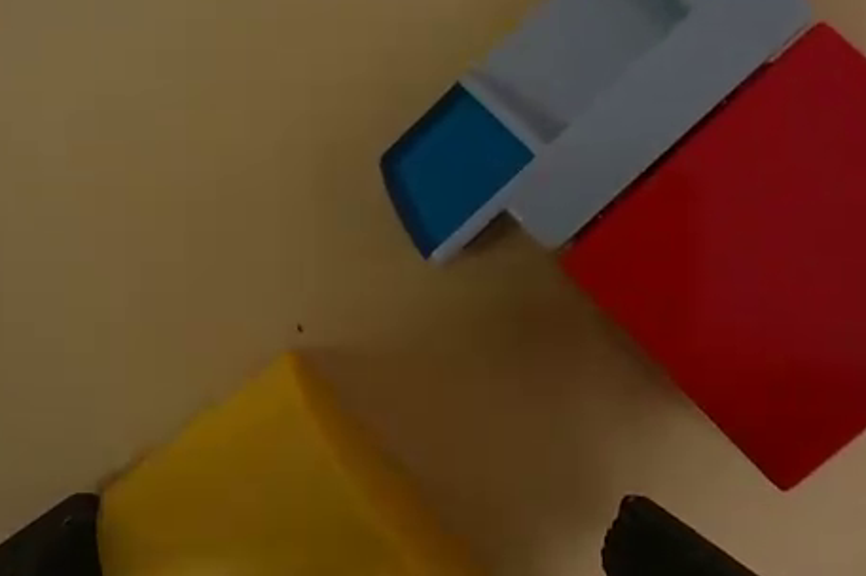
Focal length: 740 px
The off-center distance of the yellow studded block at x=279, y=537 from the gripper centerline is 0.9 cm to the left.
